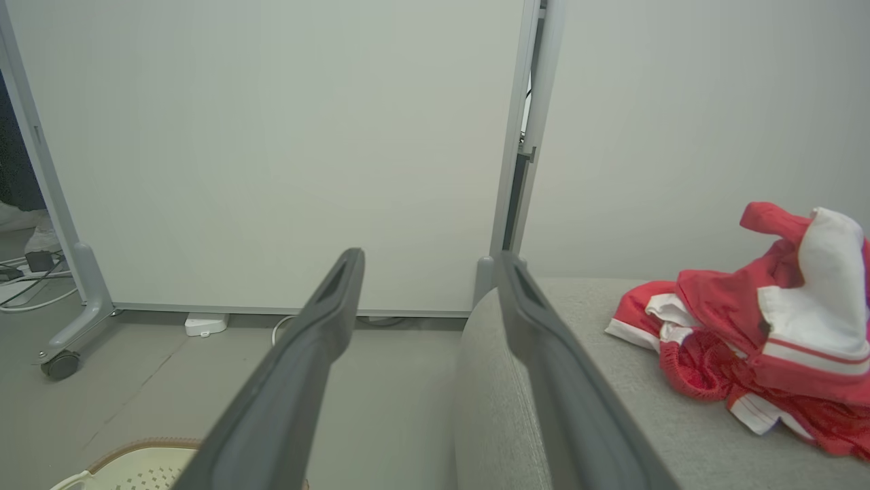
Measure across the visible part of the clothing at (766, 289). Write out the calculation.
Physical size: about 16.9 cm
Endpoints: (732, 414), (788, 212)
Size in pixels = sqrt((788 - 732)^2 + (414 - 212)^2) = 210 px
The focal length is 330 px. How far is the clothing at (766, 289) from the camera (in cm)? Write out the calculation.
Distance = focal length * physical size / size in pixels = 330 * 16.9 / 210 = 26.6 cm
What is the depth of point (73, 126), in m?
0.641
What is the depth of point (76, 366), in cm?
70.5
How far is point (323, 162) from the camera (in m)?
0.692
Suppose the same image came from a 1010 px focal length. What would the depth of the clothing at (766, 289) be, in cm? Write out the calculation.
Distance = focal length * physical size / size in pixels = 1010 * 16.9 / 210 = 81.3 cm
